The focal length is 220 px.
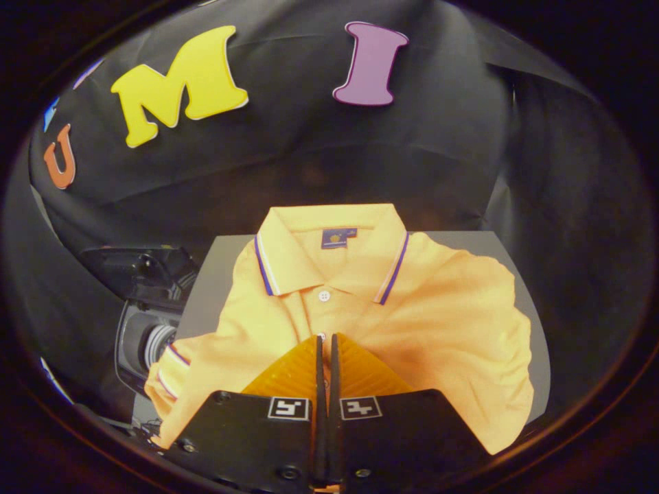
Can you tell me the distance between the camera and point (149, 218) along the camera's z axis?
0.550 m

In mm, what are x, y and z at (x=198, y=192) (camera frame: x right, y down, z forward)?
(-363, -174, 515)

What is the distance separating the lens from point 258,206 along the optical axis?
589 millimetres

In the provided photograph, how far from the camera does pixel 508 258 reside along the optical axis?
0.196m

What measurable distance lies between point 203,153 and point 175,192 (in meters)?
0.171

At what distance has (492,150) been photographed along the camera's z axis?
0.357 meters

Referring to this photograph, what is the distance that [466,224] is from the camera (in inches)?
19.78

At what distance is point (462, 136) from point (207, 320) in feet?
1.968

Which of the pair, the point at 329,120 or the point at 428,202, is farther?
the point at 428,202

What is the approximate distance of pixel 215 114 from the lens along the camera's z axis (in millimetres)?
351

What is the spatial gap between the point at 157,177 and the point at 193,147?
0.540 ft

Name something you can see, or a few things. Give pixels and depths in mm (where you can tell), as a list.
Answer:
- washing machine (149,347)
- grey board (210,288): 210 mm
- orange polo shirt (434,322)

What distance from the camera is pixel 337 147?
479 millimetres

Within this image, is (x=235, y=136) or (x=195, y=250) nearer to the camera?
(x=235, y=136)

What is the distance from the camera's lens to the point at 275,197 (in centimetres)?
57.6

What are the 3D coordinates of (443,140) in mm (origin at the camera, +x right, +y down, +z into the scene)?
(268, -289, 413)

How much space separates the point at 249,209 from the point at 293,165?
19.7cm

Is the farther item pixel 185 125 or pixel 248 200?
pixel 248 200
